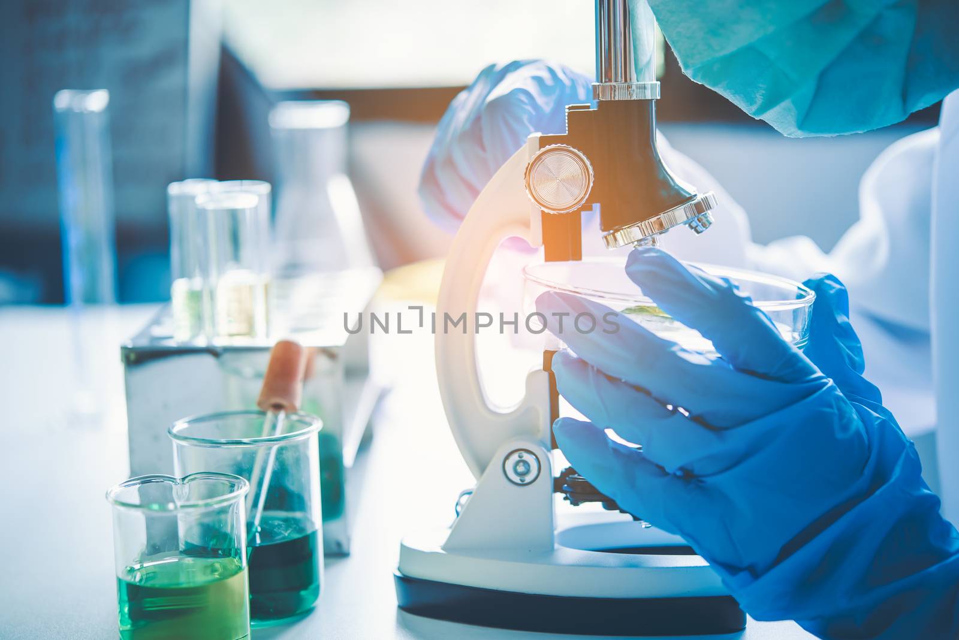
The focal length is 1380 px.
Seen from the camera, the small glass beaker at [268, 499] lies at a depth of 0.475 meters.
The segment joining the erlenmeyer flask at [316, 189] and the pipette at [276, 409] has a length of 0.271 meters.
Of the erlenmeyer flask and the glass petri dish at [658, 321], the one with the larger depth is the erlenmeyer flask.
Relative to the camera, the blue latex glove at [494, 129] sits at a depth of 0.565 meters.
